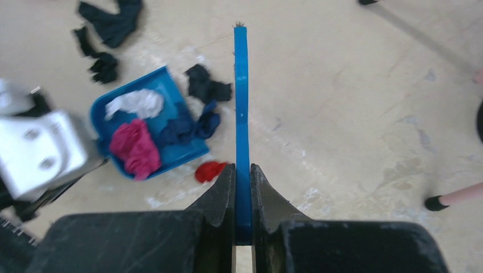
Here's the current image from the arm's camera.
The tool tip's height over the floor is 20 centimeters.
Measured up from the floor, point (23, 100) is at 20 centimeters.
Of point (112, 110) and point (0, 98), point (0, 98) is higher.
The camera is 35 centimeters above the floor.
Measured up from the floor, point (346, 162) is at 0 centimeters.
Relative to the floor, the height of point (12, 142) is 20 centimeters.
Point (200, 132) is 2 centimeters above the floor.
